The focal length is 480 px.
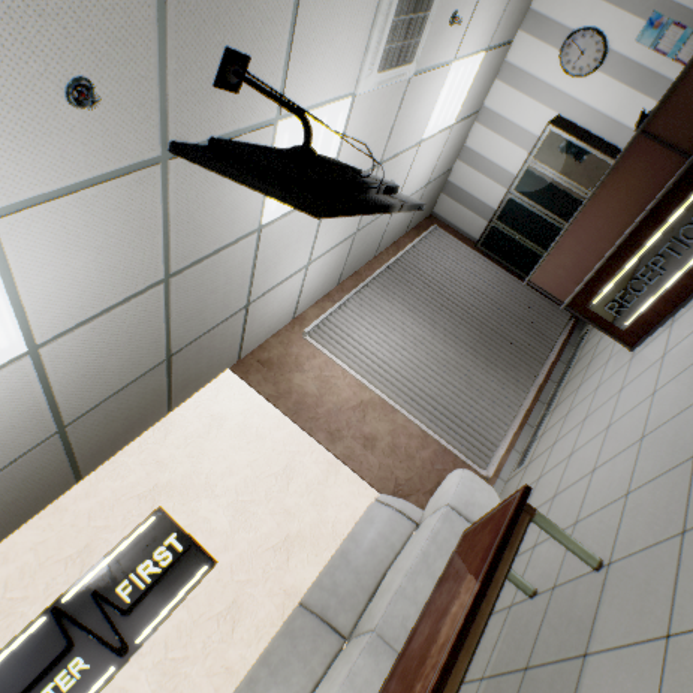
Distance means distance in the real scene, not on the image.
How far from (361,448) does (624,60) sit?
593 cm

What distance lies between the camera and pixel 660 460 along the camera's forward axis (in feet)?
8.91

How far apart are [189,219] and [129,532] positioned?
2818 millimetres

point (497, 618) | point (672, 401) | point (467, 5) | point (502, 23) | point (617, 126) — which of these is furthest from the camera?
point (617, 126)

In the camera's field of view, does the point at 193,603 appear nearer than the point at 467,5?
Yes

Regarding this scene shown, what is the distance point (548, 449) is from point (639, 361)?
129 centimetres

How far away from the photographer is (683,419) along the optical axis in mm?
2788

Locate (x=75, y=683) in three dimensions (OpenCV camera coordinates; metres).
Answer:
(-1.96, 2.43, 3.56)

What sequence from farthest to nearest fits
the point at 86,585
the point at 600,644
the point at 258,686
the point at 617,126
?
the point at 617,126, the point at 86,585, the point at 258,686, the point at 600,644

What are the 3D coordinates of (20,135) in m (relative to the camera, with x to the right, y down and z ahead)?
(-1.42, -0.92, 2.09)

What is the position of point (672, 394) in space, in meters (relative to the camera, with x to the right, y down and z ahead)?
(2.16, 0.31, 3.14)

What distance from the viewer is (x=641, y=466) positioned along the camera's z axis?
288 cm

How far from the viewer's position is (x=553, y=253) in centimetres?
444

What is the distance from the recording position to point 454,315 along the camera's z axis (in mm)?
7009

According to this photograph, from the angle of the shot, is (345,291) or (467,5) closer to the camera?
(467,5)

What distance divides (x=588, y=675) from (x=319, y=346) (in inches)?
178

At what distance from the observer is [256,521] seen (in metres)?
4.64

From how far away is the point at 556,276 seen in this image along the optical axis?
14.9ft

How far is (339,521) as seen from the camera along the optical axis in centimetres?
484

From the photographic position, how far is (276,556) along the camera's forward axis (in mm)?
4491

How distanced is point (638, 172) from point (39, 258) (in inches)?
165

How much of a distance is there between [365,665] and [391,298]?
4.59 meters
